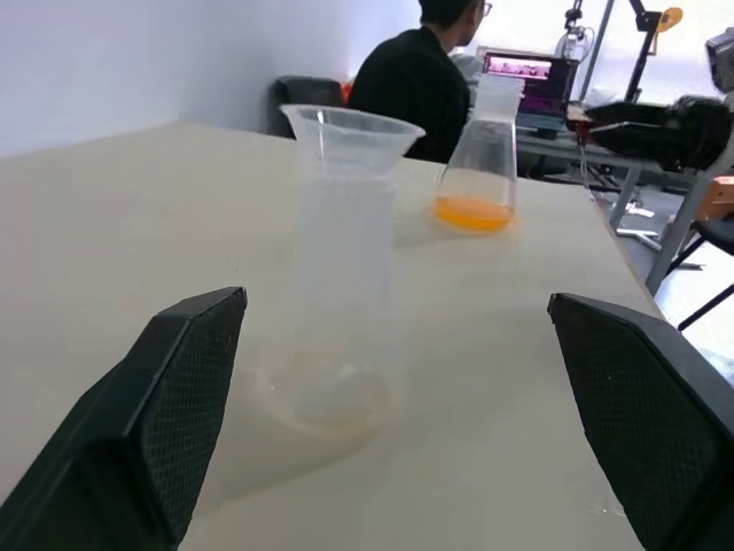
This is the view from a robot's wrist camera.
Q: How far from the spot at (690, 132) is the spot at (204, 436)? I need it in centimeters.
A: Roughly 43 cm
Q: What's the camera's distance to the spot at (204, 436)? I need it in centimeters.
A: Roughly 8 cm
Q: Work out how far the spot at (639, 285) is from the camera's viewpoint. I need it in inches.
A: Roughly 17 in
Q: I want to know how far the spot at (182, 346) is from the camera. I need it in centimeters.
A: Roughly 7 cm
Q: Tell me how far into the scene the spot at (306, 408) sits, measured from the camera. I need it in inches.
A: Roughly 9 in
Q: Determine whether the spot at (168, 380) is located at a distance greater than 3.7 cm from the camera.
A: Yes
